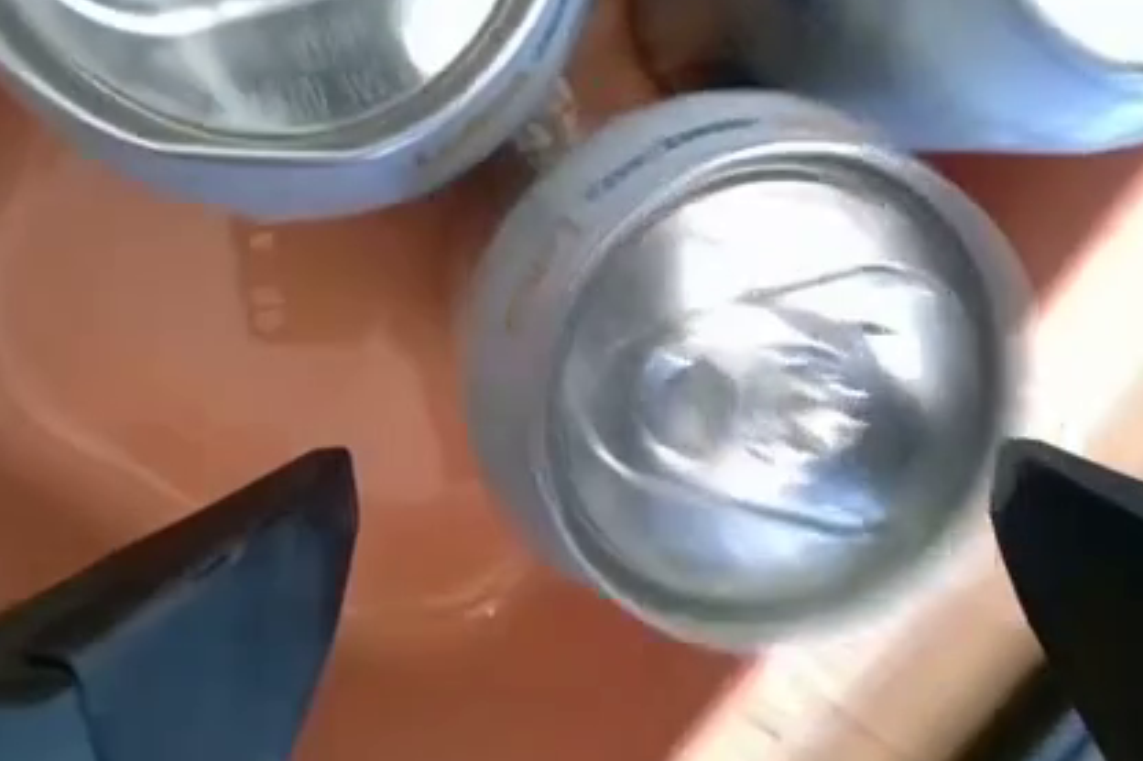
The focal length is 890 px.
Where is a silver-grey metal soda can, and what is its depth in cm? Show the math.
Position in the image: (743, 347)
Opposite edges: (590, 584), (894, 150)
Size in pixels = sqrt((894 - 590)**2 + (584 - 150)**2) = 530 px
Real size ~ 6.2 cm
Depth = focal length * real size / size in pixels = 890 * 6.2 / 530 = 10.4 cm
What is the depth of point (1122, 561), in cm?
8.4
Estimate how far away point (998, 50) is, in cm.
9.9
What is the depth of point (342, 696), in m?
0.203
